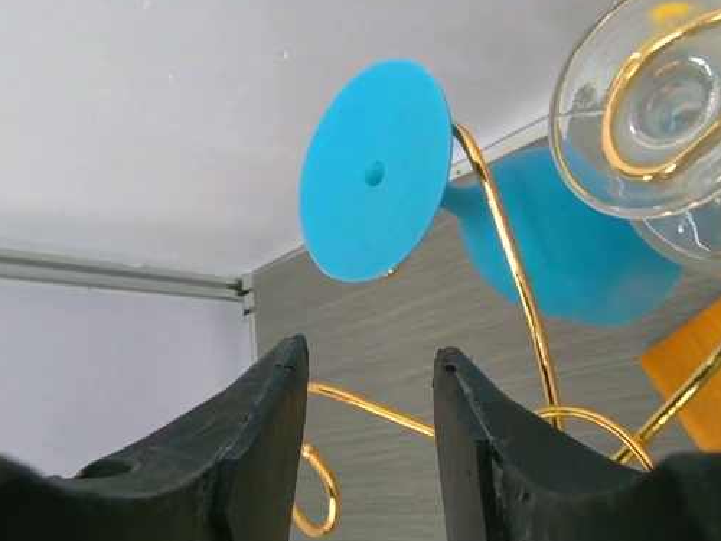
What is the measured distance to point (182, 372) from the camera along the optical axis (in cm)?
87.6

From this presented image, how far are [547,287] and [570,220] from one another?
30 mm

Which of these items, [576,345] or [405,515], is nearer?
[576,345]

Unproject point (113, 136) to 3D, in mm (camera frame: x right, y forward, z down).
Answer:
(-211, 540, -114)

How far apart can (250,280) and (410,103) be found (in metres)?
0.738

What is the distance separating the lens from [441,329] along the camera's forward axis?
2.062 feet

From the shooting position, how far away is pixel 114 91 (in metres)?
0.483

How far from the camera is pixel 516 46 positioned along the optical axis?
1.558 ft

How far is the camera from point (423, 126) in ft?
0.640

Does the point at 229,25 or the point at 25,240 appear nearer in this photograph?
the point at 229,25

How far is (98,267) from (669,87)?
78.6 centimetres

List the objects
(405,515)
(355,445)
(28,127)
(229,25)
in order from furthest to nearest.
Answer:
(355,445) > (405,515) > (28,127) > (229,25)

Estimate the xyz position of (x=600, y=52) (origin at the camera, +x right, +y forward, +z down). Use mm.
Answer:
(59, 151, -53)

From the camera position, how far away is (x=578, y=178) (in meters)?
0.148

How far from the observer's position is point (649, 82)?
0.469ft

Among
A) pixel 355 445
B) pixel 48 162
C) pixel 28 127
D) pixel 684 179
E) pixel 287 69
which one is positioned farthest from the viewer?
pixel 355 445

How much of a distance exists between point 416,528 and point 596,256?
0.448 metres

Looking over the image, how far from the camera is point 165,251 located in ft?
2.634

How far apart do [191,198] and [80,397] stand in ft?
1.006

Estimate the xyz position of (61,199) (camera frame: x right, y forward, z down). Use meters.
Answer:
(-0.303, 0.641, -0.071)

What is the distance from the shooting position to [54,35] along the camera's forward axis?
419 mm

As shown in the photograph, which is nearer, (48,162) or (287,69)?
(287,69)

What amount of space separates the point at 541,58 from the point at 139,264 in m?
0.579
